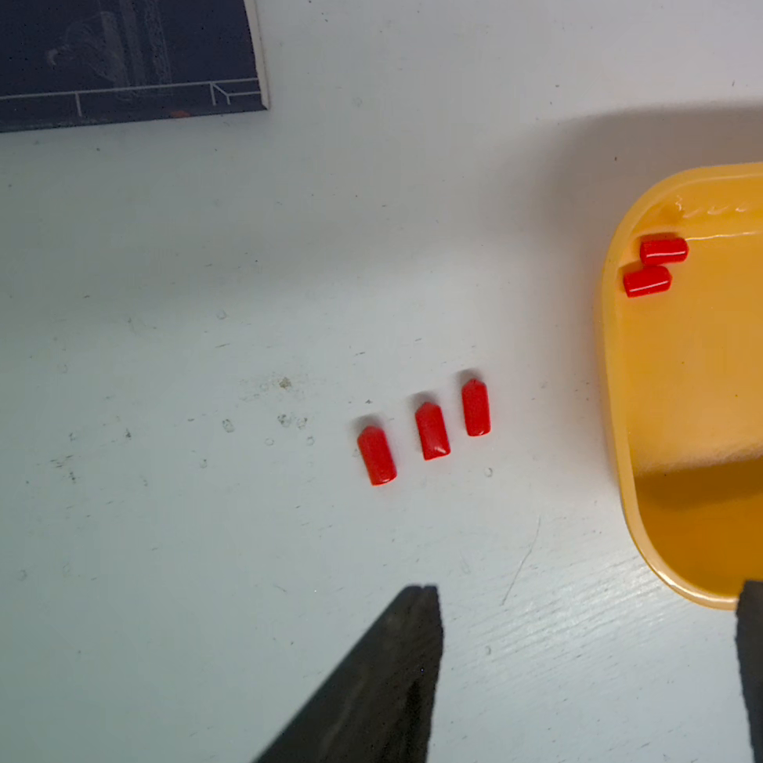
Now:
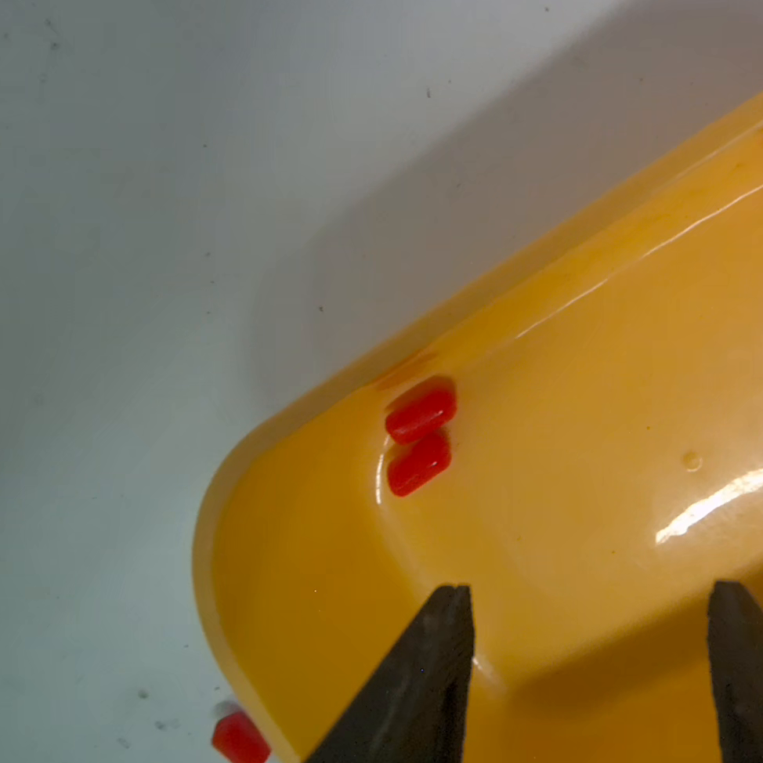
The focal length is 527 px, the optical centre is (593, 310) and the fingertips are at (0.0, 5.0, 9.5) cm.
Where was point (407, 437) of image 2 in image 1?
[647, 260]
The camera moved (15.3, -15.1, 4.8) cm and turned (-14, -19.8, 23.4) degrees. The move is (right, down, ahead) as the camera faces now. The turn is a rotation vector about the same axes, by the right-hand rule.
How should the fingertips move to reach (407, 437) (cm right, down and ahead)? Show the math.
In image 1: (647, 260)
Lens distortion: small
With the camera's turn undone = (647, 260) rotated by (14, 19.8, -23.4) degrees = (793, 53)
Parallax in x = 793 - 407 = 386 px
Pixels from centre = 793 - 593 = 200 px
Depth = (focal length * move right - pixels from centre * move ahead) / parallax = (527 * 15.3 - 200 * 4.8) / 386 = (8063.1 - 960) / 386 = 7103.1 / 386 = 18.4 cm
Right of the camera: about -6.5 cm
Down from the camera: about 4.1 cm
From the fingertips = (right, down, depth) - fingertips = (-6.5, 4.1, 18.4) - (0.0, 5.0, 9.5) = (-6.5, -0.9, 8.9) cm
Between the fingers? no
